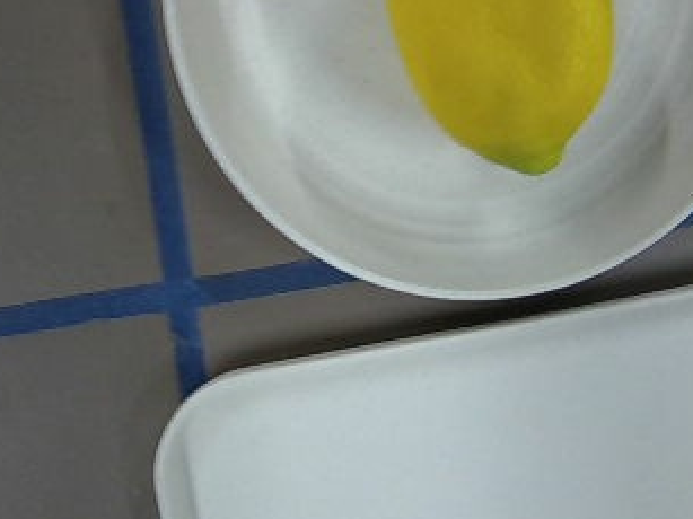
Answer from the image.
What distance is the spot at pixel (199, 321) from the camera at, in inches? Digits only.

13.7

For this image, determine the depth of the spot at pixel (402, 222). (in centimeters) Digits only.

34.2

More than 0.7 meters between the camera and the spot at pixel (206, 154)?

no

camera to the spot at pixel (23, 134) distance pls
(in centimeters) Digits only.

32.5

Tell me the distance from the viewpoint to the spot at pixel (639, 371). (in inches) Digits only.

14.8

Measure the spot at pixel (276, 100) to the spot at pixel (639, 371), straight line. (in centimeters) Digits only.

15.9

